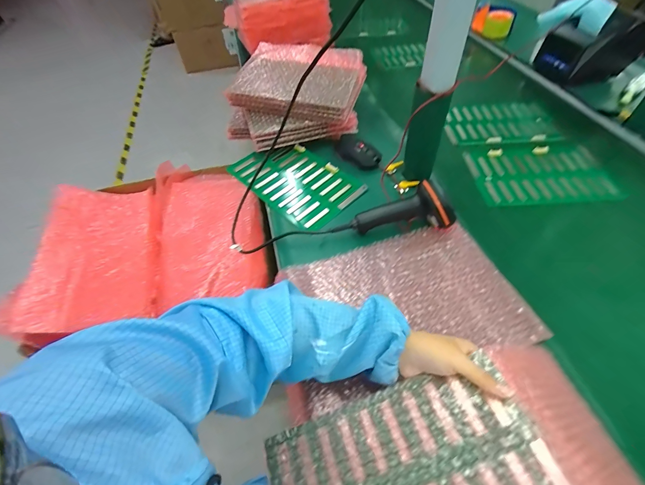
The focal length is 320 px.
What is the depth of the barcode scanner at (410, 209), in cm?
56.9
